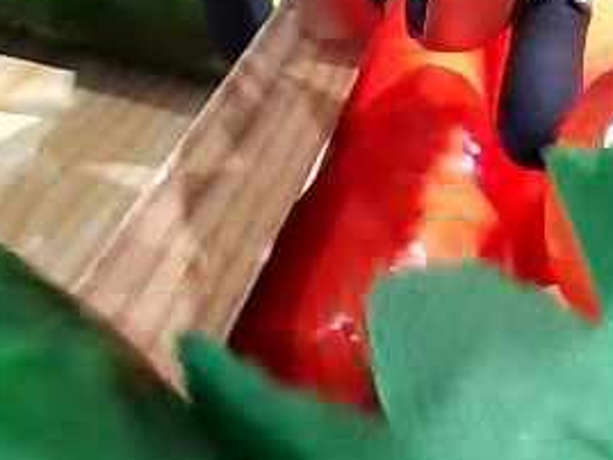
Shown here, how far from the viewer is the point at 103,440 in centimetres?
6.0

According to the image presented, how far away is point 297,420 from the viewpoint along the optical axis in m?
0.067

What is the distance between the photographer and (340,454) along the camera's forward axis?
6.6cm

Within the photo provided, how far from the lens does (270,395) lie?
2.71 inches

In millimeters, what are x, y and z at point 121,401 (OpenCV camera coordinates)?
(-15, 14, 64)

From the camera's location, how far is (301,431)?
0.067 metres

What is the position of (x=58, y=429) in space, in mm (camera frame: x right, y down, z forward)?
(-19, 15, 59)

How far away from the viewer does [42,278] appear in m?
0.080

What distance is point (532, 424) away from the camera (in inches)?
2.44

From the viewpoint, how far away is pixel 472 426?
63 mm

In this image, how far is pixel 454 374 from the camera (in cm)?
6.5
